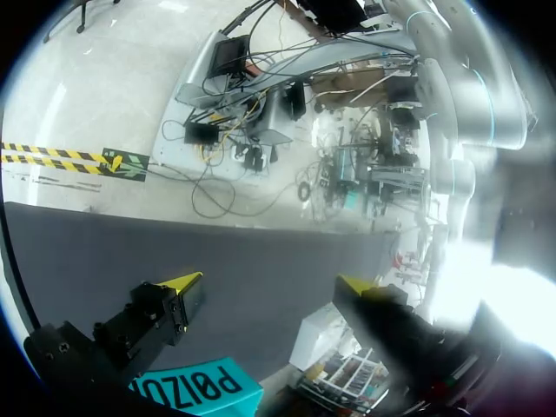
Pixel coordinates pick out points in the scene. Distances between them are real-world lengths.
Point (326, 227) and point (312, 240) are 1.60 m apart.
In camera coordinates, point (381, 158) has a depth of 2.04 m.
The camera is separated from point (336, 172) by 2.09 m.
